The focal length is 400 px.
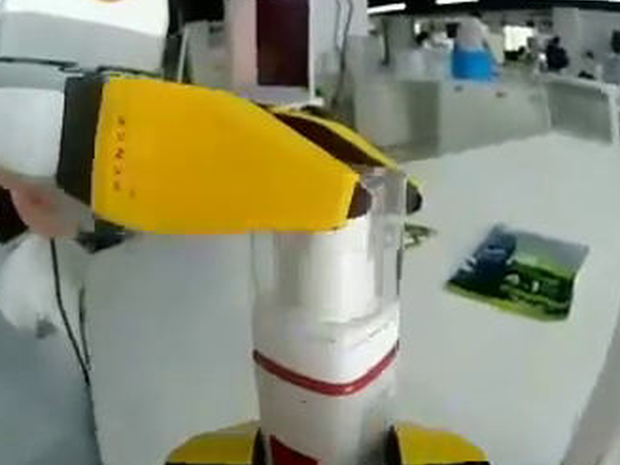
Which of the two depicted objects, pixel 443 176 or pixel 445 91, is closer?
pixel 443 176

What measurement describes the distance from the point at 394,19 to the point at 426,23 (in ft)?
1.388

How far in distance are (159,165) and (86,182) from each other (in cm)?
2.3

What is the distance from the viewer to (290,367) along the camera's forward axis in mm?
86

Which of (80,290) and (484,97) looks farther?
(484,97)

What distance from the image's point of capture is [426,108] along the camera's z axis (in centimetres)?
323.4

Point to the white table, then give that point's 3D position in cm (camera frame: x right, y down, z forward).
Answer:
(486, 363), at (12.5, 9.3, 25.5)

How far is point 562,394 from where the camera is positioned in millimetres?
213

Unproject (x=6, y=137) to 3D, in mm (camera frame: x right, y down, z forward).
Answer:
(-73, -24, 74)

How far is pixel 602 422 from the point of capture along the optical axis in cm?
11.3

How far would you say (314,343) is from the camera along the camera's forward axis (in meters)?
0.084

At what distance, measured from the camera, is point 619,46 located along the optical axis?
136.56 inches

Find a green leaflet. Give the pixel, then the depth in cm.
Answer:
[522, 267], 35.8 cm

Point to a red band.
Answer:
(333, 386)

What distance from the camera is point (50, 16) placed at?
0.103 meters

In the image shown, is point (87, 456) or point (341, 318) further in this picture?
point (87, 456)

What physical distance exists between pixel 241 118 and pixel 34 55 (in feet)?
0.350

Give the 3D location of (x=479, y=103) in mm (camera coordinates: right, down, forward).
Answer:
(1171, -922, 2534)

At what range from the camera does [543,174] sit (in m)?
0.625

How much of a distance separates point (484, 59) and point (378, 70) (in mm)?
1287

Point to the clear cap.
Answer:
(371, 227)
